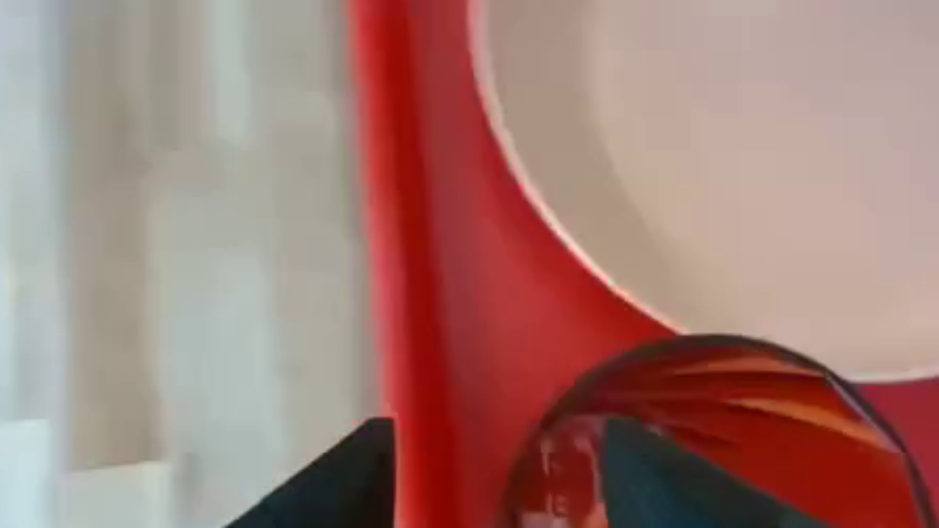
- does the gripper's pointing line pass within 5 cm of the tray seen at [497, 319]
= Yes.
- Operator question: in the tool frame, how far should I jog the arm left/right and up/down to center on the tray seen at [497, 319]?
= Right 0.9 cm and down 2.6 cm.
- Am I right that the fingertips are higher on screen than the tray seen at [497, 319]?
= No.
